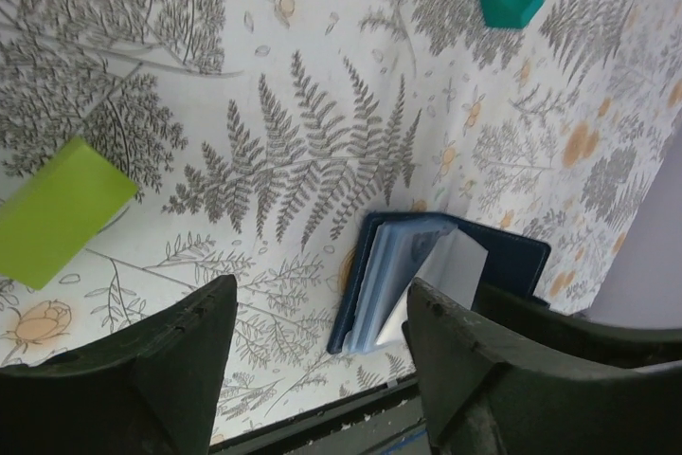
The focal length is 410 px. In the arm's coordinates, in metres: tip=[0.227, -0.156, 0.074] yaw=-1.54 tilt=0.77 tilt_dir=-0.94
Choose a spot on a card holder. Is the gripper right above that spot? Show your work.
Card holder: pixel (516, 253)
Where the gripper would land: (236, 223)
Gap right in the image ≈ 0.176 m
Gap up in the image ≈ -0.054 m
Image right, in the arm's axes = (cos(yaw), sin(yaw)) = (cos(-1.54), sin(-1.54)) = (0.031, -1.000)
Image up, in the arm's axes = (-sin(yaw), cos(yaw)) = (1.000, 0.031)
Move = gap right · image right + gap up · image up = 0.176 · (0.031, -1.000) + (-0.054) · (1.000, 0.031) = (-0.049, -0.178) m
Target = tip + move = (0.227, -0.156) + (-0.049, -0.178) = (0.178, -0.334) m
Length of the move = √((-0.049)² + (-0.178)²) = 0.185 m
Lined up (within 0.02 m)? 0.185 ≥ 0.02, so no
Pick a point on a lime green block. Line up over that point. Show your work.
Lime green block: pixel (37, 231)
Where the gripper would land: (236, 223)
Gap right in the image ≈ -0.077 m
Gap up in the image ≈ 0.024 m
Image right, in the arm's axes = (cos(yaw), sin(yaw)) = (cos(-1.54), sin(-1.54)) = (0.031, -1.000)
Image up, in the arm's axes = (-sin(yaw), cos(yaw)) = (1.000, 0.031)
Move = gap right · image right + gap up · image up = -0.077 · (0.031, -1.000) + 0.024 · (1.000, 0.031) = (0.022, 0.078) m
Target = tip + move = (0.227, -0.156) + (0.022, 0.078) = (0.249, -0.078) m
Length of the move = √(0.022² + 0.078²) = 0.081 m
Lined up before the move (within 0.02 m)? 0.081 ≥ 0.02, so no
